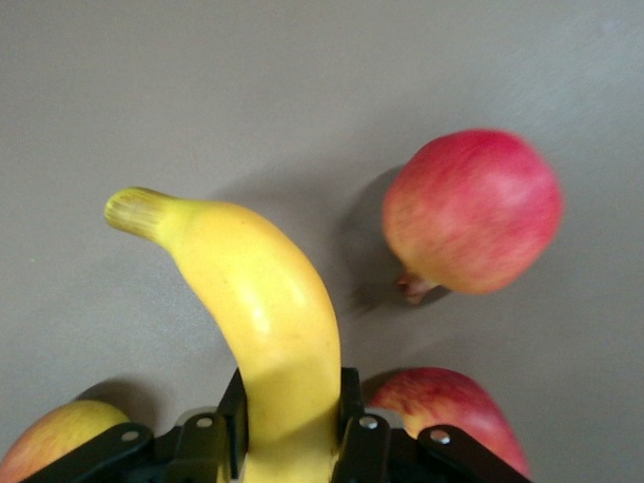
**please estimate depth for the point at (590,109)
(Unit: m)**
approx. 0.229 meters

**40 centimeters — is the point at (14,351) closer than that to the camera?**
yes

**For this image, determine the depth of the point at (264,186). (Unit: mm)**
approx. 234 millimeters

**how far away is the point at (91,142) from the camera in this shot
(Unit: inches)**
approx. 9.3 inches

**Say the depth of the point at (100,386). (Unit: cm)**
approx. 24.0 centimeters

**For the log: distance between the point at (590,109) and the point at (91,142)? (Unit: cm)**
approx. 28.5 centimeters

